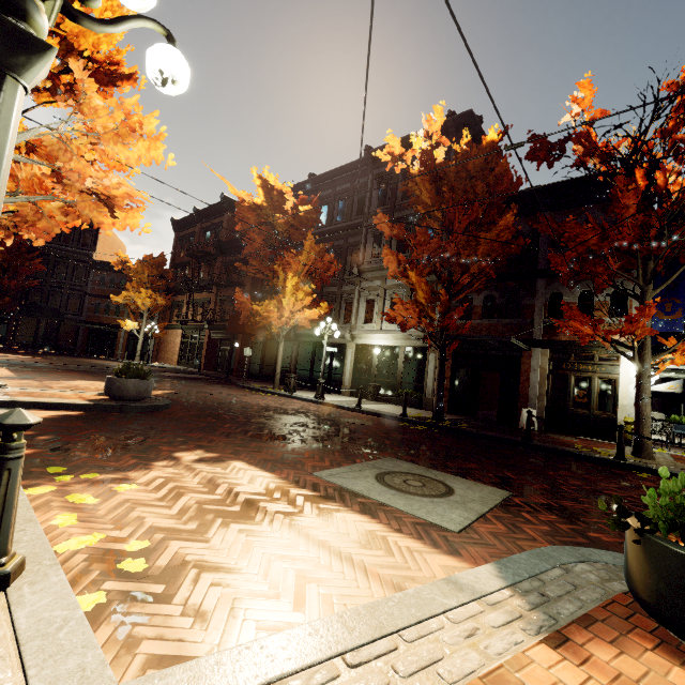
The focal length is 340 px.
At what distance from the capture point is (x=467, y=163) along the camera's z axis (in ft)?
35.2

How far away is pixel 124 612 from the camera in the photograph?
186 centimetres

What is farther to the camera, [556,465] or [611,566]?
[556,465]

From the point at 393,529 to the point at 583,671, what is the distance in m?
1.75

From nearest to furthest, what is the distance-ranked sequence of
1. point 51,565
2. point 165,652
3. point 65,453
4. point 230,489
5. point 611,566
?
point 165,652 → point 51,565 → point 611,566 → point 230,489 → point 65,453

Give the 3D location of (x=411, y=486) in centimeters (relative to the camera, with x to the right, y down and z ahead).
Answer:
(93, 195, 463)

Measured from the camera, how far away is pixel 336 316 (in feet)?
68.0

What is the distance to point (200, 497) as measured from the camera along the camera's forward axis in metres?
3.50

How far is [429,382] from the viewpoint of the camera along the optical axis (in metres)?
16.0

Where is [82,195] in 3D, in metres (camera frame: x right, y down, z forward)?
(-2.91, -1.65, 3.83)

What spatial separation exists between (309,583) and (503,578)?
1332mm

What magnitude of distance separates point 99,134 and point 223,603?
177 inches

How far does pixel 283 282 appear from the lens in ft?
51.3

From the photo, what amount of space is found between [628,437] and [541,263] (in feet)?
22.9

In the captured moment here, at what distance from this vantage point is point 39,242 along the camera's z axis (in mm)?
3850

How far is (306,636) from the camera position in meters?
1.65

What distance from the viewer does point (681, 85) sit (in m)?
8.25

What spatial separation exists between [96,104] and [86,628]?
4.33 meters

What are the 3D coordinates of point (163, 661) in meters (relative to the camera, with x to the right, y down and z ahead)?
(-0.84, 1.49, 1.60)

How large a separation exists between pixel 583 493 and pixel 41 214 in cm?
814

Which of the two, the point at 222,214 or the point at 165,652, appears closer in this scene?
the point at 165,652

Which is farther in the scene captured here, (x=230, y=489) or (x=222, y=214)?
(x=222, y=214)

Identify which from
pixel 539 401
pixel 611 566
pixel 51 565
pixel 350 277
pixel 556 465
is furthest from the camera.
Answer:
pixel 350 277
